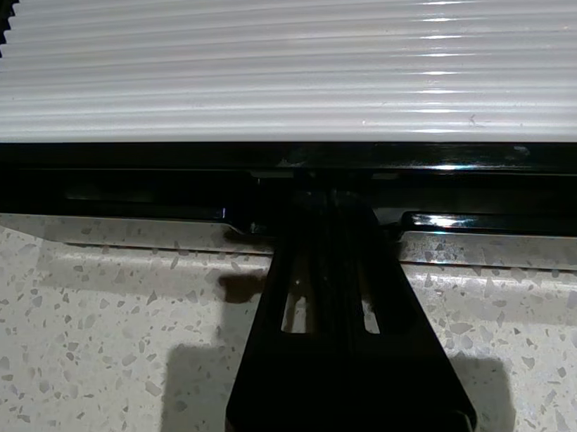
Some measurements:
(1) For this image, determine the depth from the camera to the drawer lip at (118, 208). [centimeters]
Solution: 12.7
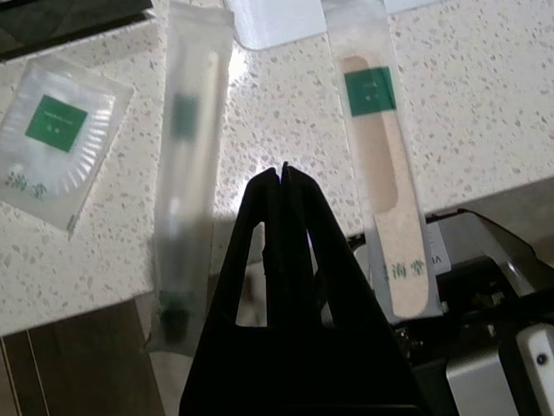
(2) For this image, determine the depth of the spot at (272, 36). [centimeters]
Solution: 29.8
